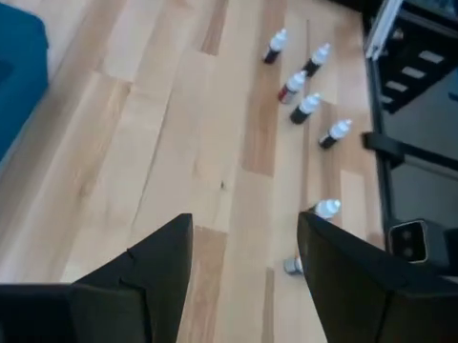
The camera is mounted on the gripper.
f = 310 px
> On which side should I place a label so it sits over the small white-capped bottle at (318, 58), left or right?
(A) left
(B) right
B
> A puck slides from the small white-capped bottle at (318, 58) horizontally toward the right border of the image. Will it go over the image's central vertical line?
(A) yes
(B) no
B
